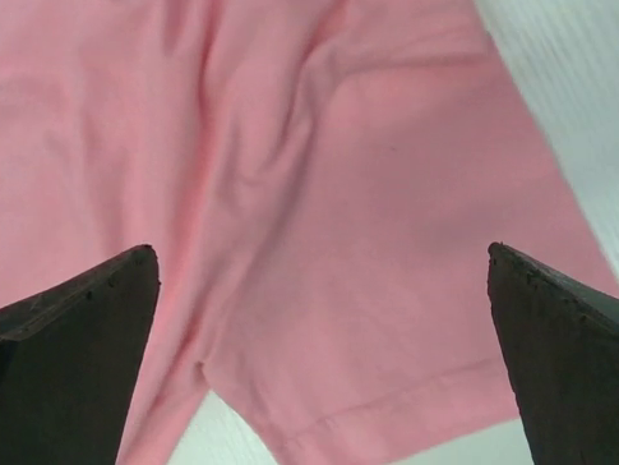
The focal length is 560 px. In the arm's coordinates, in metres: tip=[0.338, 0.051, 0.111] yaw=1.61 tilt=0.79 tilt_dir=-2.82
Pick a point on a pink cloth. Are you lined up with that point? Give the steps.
Pink cloth: pixel (221, 93)
Going straight down, the gripper lands at: (383, 213)
Gap right in the image ~ -0.074 m
Gap up in the image ~ 0.052 m
Image right, in the arm's axes = (cos(yaw), sin(yaw)) = (cos(1.61), sin(1.61)) = (-0.039, 0.999)
Image up, in the arm's axes = (-sin(yaw), cos(yaw)) = (-0.999, -0.039)
Move = gap right * image right + gap up * image up = -0.074 * (-0.039, 0.999) + 0.052 * (-0.999, -0.039) = (-0.049, -0.076) m
New position = tip + move = (0.338, 0.051) + (-0.049, -0.076) = (0.289, -0.025) m
Distance to move = sqrt((-0.049)**2 + (-0.076)**2) = 0.090 m
Lined up (within 0.02 m)? 0.090 >= 0.02, so no
